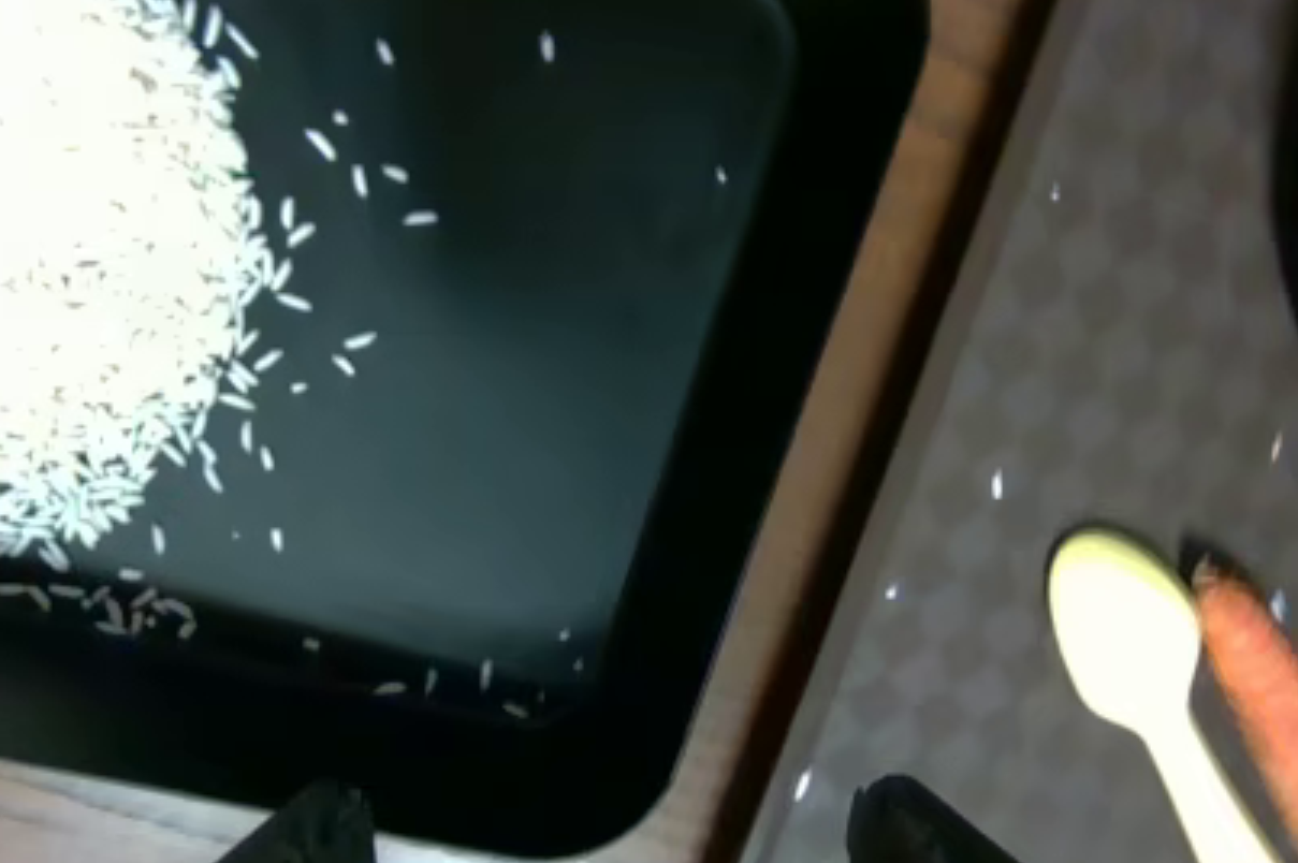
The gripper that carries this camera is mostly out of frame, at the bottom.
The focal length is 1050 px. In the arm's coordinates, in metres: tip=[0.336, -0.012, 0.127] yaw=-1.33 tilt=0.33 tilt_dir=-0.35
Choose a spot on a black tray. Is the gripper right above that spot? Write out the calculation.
Black tray: pixel (513, 491)
Spot straight below the gripper: (483, 506)
Offset right in the image ≈ 0.007 m
Offset up in the image ≈ 0.003 m
Image right, in the arm's axes = (cos(yaw), sin(yaw)) = (cos(-1.33), sin(-1.33)) = (0.238, -0.971)
Image up, in the arm's axes = (-sin(yaw), cos(yaw)) = (0.971, 0.238)
Move = offset right · image right + offset up · image up = 0.007 · (0.238, -0.971) + 0.003 · (0.971, 0.238) = (0.005, -0.006) m
New position = tip + move = (0.336, -0.012) + (0.005, -0.006) = (0.341, -0.018) m
Distance to move = √(0.005² + (-0.006)²) = 0.008 m
Lined up (within 0.02 m)? 0.008 < 0.02, so yes
